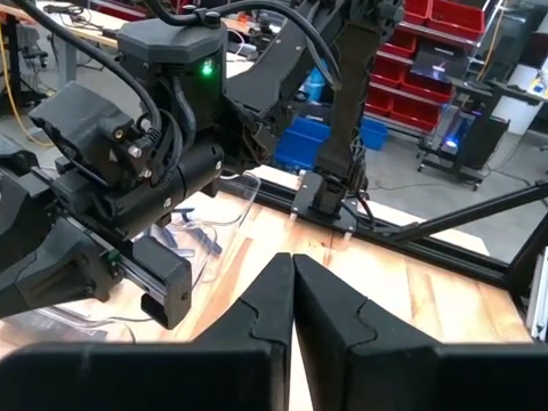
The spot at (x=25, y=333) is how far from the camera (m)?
Approximately 0.356 meters
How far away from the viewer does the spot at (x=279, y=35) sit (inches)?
Approximately 14.4 inches
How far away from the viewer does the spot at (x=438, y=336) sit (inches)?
Approximately 20.8 inches
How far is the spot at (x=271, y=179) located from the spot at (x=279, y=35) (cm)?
Approximately 45.7 centimeters
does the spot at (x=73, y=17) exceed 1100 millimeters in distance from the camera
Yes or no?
Yes
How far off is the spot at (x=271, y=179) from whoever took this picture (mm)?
Approximately 810 millimeters
